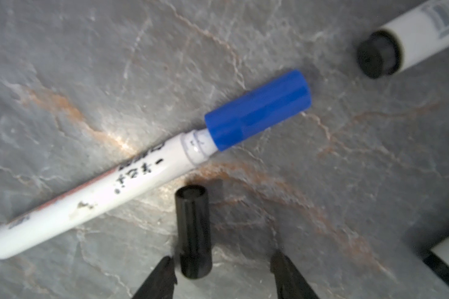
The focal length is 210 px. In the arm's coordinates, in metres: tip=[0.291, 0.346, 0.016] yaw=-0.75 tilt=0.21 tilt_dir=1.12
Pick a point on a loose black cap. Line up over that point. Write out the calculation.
Loose black cap: pixel (193, 230)
Spot straight below the gripper: (222, 262)
Error right in the image ≈ -0.011 m
Error up in the image ≈ 0.023 m
Image right, in the arm's axes = (cos(yaw), sin(yaw)) = (cos(-0.75), sin(-0.75)) = (0.732, -0.682)
Image up, in the arm's axes = (-sin(yaw), cos(yaw)) = (0.682, 0.732)
Move = error right × image right + error up × image up = -0.011 × (0.732, -0.682) + 0.023 × (0.682, 0.732) = (0.008, 0.024) m
New position = tip + move = (0.291, 0.346) + (0.008, 0.024) = (0.299, 0.370) m
Distance to move = √(0.008² + 0.024²) = 0.025 m
Lined up before moving (within 0.02 m)? 0.025 ≥ 0.02, so no
